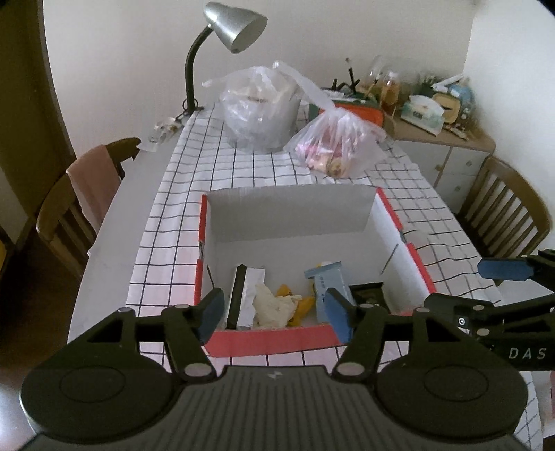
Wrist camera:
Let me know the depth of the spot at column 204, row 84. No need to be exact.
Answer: It's 54 centimetres away.
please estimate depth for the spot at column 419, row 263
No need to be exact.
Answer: Approximately 30 centimetres.
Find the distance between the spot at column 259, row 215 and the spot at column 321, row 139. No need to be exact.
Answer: I get 26 centimetres.
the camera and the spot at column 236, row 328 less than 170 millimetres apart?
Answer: no
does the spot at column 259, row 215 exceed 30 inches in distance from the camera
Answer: no
